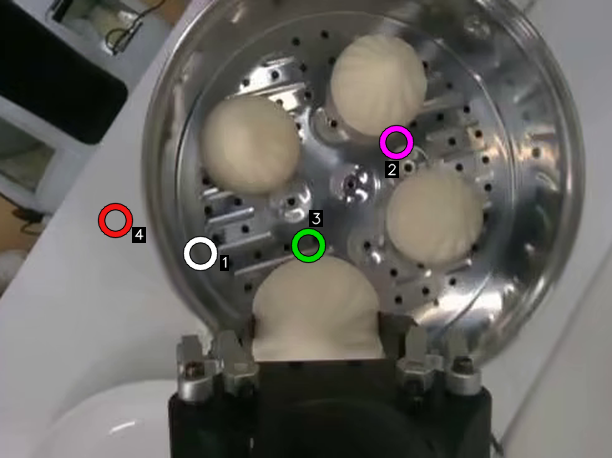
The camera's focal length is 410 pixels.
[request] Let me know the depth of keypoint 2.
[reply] approx. 13.9 in
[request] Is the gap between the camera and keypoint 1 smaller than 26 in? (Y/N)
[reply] Y
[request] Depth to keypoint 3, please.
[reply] approx. 13.5 in
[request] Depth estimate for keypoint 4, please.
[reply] approx. 18.7 in
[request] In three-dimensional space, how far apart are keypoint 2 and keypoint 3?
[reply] approx. 4.6 in
